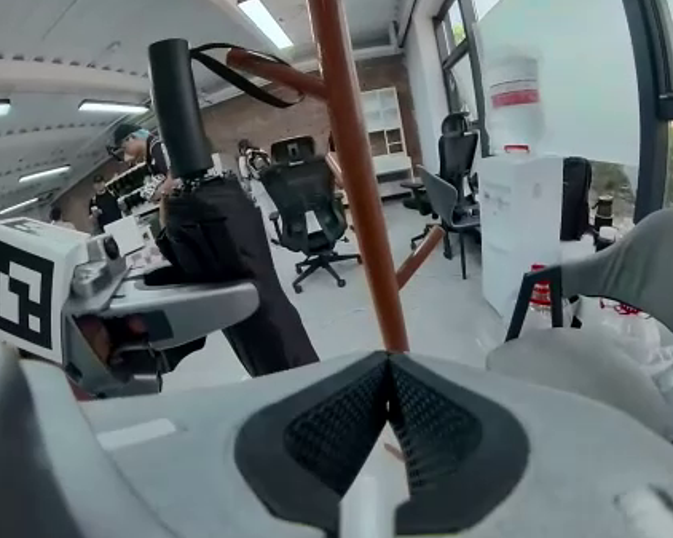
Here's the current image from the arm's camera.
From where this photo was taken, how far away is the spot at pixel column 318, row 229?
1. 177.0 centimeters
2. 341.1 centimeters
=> 1.
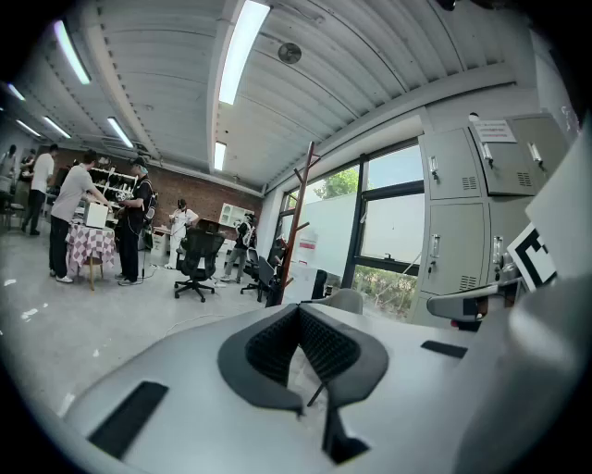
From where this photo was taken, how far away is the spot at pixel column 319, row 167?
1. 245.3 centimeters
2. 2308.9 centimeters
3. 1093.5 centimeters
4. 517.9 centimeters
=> 1.
